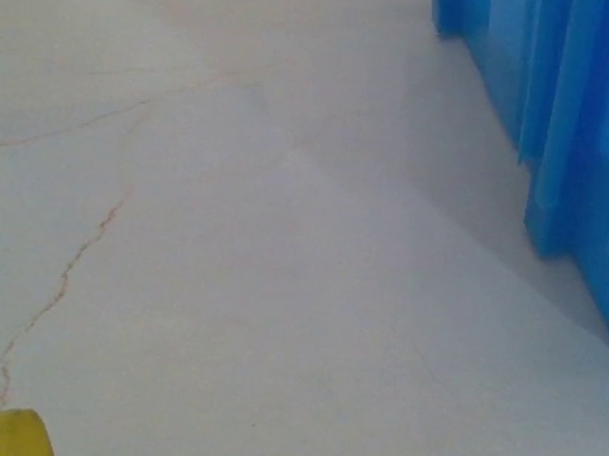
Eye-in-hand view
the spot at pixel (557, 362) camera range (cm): 16.6
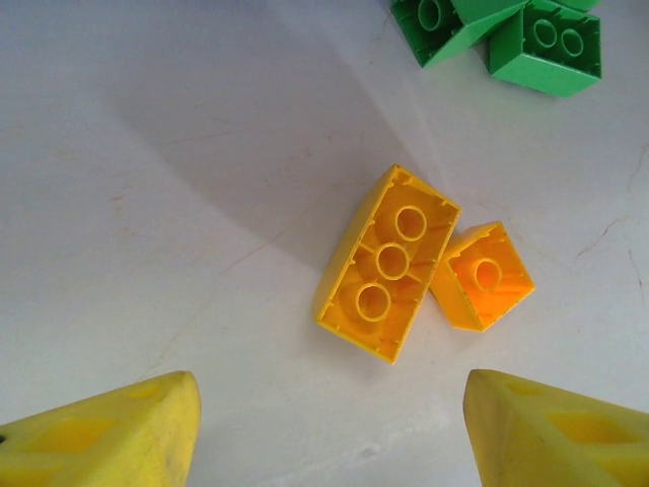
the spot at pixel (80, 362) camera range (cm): 12.5
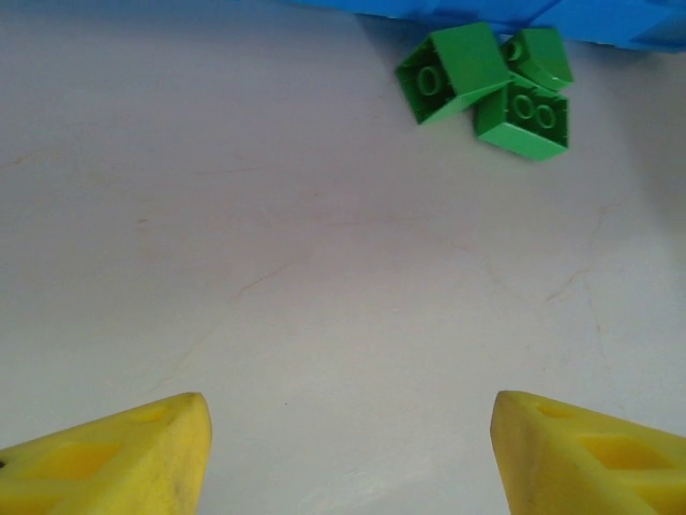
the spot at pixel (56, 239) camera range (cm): 14.1
